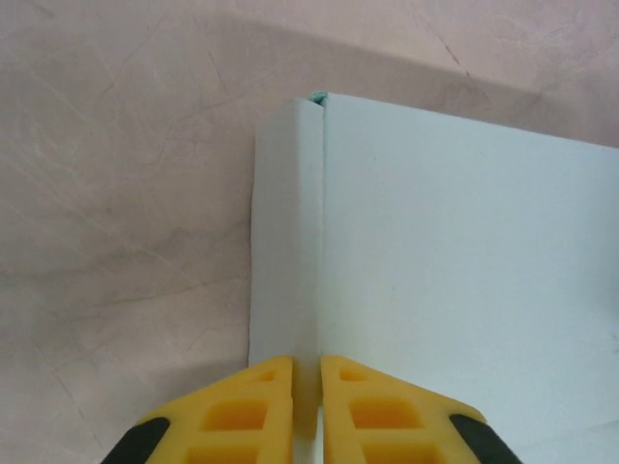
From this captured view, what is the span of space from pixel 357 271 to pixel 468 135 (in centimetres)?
5.7

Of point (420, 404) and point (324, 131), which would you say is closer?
point (420, 404)

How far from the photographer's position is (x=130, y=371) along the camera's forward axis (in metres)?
0.112

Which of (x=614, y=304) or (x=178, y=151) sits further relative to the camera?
(x=614, y=304)

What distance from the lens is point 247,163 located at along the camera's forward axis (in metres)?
0.125

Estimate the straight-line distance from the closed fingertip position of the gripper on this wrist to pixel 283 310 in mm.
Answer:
17

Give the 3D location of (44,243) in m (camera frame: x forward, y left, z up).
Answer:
(0.103, 0.071, -0.003)

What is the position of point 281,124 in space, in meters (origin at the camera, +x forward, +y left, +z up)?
(0.105, 0.006, 0.030)

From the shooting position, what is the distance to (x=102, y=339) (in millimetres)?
109

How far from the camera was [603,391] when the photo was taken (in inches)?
5.56

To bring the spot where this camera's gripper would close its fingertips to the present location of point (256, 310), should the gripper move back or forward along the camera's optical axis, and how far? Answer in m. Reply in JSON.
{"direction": "forward", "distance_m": 0.026}

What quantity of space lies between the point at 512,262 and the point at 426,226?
0.122 feet

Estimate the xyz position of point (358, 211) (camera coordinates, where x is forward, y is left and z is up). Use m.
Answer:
(0.101, -0.014, 0.006)

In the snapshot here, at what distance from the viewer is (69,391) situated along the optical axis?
10.6 cm

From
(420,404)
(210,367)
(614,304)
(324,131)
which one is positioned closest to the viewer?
(420,404)

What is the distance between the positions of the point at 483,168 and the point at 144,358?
0.119 m

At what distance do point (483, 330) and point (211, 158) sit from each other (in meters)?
0.101

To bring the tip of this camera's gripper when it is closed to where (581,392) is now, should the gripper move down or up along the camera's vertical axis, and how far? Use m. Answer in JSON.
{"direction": "down", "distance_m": 0.023}

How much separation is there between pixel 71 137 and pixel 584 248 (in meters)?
0.173

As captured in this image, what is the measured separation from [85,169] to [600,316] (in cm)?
18.2

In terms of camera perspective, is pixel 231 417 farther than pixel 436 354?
No

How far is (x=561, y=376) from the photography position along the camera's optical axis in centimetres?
13.2

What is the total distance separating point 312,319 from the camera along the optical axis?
3.59 inches

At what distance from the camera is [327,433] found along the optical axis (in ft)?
0.197

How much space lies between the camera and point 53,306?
0.104 m

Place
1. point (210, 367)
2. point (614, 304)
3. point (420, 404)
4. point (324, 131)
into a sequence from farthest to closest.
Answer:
point (614, 304), point (210, 367), point (324, 131), point (420, 404)

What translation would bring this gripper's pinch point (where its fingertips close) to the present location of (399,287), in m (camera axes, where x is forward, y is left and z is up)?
(0.012, -0.026, 0.020)
